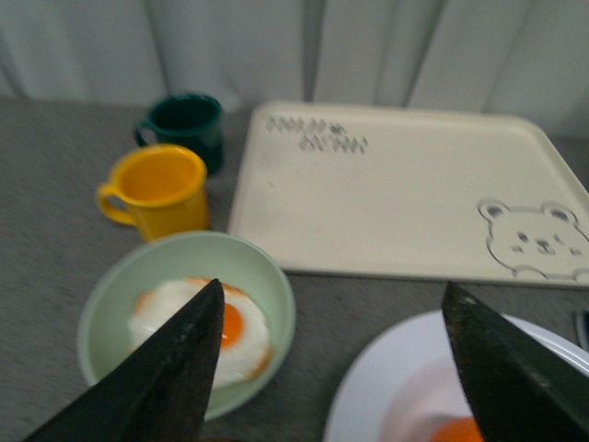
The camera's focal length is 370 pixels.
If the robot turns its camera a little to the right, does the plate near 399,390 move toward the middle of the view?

yes

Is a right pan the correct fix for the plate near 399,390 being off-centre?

yes

